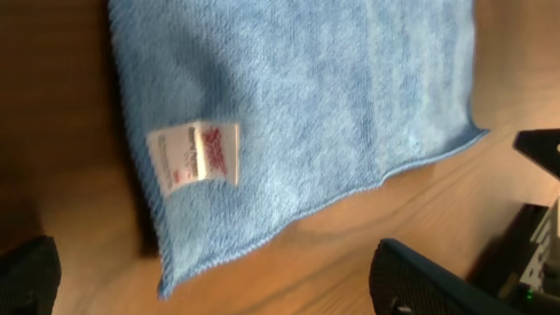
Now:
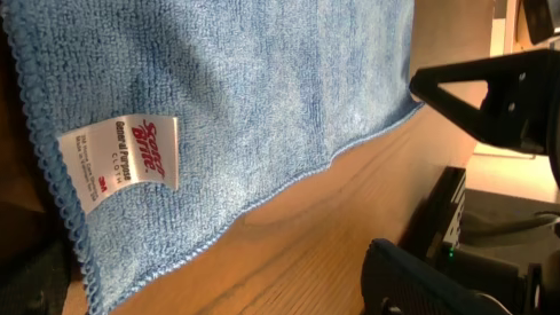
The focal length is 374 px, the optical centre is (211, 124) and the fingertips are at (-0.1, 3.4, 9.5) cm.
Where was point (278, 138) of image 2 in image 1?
[329, 153]
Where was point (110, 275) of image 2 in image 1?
[179, 252]
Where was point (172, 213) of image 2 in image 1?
[231, 209]
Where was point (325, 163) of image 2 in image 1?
[376, 181]
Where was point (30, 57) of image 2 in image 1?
[130, 73]
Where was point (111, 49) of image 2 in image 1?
[187, 69]
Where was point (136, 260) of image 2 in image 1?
[200, 246]
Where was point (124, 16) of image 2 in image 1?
[197, 43]
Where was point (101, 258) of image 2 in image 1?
[173, 235]
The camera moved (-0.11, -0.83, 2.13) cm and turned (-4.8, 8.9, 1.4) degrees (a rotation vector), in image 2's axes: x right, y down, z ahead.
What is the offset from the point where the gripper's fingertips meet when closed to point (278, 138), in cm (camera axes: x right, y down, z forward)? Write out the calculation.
Match in image 1: (329, 153)
Lens distortion: small
Corrected for the turn = (329, 153) rotated by (4.8, -8.9, -1.4) degrees = (268, 119)
Shift in y = 119 - 138 = -19 px
Pixels from centre = 119 - 124 = -5 px
Depth = (focal length * move down - pixels from centre * move ahead) / shift = (374 * (-0.83) - (-5) * 2.13) / (-19) = (-310.42 - (-10.65)) / (-19) = -299.77 / (-19) = 15.8 cm
Right of the camera = (x - centre x) * depth / focal length = (278 - 211) * 15.8 / 374 = 2.8 cm
Down from the camera = (y - centre y) * depth / focal length = (138 - 124) * 15.8 / 374 = 0.6 cm
From the fingertips = (right, down, depth) - fingertips = (2.8, 0.6, 15.8) - (-0.1, 3.4, 9.5) = (2.9, -2.8, 6.3) cm
Would closing now pinch that exact spot? no
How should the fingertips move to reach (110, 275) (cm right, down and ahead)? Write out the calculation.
Match in image 1: (179, 252)
Lens distortion: small
Corrected for the turn = (179, 252) rotated by (4.8, -8.9, -1.4) degrees = (124, 222)
Shift in y = 222 - 275 = -53 px
Pixels from centre = 222 - 124 = 98 px
Depth = (focal length * move down - pixels from centre * move ahead) / shift = (374 * (-0.83) - 98 * 2.13) / (-53) = (-310.42 - 208.74) / (-53) = -519.16 / (-53) = 9.8 cm
Right of the camera = (x - centre x) * depth / focal length = (110 - 211) * 9.8 / 374 = -2.6 cm
Down from the camera = (y - centre y) * depth / focal length = (275 - 124) * 9.8 / 374 = 4.0 cm
From the fingertips = (right, down, depth) - fingertips = (-2.6, 4.0, 9.8) - (-0.1, 3.4, 9.5) = (-2.5, 0.6, 0.3) cm
Would closing now pinch that exact spot? maybe
